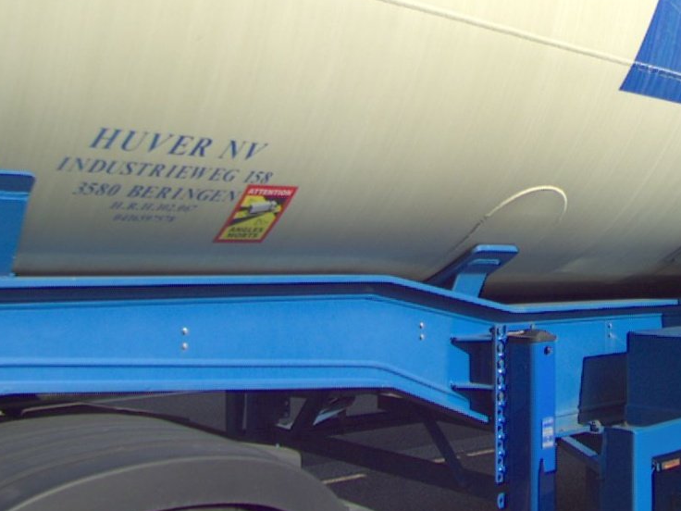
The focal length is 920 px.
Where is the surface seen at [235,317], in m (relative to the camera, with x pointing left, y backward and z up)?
(0.31, -2.71, -0.18)

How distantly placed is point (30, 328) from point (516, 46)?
1.57 m

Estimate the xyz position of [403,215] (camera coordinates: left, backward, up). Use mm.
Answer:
(-202, -2954, 125)

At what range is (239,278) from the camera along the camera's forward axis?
8.72ft

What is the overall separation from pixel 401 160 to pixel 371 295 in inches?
20.8

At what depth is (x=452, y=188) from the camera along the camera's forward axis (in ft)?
9.70

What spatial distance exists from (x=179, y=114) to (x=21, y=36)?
0.43 m

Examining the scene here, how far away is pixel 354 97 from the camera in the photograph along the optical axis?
250cm

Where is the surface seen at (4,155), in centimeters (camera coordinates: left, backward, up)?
(75, -207, 22)

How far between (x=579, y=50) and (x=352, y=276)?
1.00 meters

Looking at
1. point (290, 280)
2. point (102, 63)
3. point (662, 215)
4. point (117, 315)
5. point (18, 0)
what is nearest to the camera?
point (18, 0)

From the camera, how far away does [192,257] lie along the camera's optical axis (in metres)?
2.69

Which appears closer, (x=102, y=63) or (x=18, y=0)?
(x=18, y=0)

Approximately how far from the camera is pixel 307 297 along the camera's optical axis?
2882 mm

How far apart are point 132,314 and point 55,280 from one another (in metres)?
0.26

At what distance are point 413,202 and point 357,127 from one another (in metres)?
0.44

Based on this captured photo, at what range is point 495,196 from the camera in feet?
10.3

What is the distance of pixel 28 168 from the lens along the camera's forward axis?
2.10 metres

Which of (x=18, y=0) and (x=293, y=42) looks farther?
(x=293, y=42)

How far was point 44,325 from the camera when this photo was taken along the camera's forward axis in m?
2.34

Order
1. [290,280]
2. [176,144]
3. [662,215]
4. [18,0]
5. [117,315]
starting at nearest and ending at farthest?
[18,0] < [176,144] < [117,315] < [290,280] < [662,215]

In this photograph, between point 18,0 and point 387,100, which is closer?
point 18,0

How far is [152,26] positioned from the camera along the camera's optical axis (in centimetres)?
205
